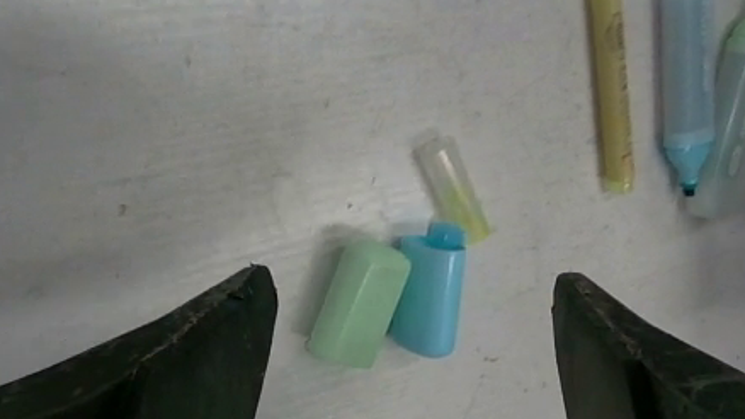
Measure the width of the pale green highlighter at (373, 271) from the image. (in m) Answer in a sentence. Measured across, the pale green highlighter at (373, 271) comes to 0.023 m.
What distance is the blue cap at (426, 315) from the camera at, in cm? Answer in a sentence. In camera coordinates, the blue cap at (426, 315) has a depth of 22.6 cm.
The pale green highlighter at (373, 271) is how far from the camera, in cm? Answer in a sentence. Along the camera's viewing axis, the pale green highlighter at (373, 271) is 21.3 cm out.
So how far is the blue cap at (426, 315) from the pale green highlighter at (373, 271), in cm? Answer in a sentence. The Euclidean distance from the blue cap at (426, 315) to the pale green highlighter at (373, 271) measures 2.7 cm.
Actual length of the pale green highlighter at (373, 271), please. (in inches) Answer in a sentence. The overall length of the pale green highlighter at (373, 271) works out to 1.6 in.
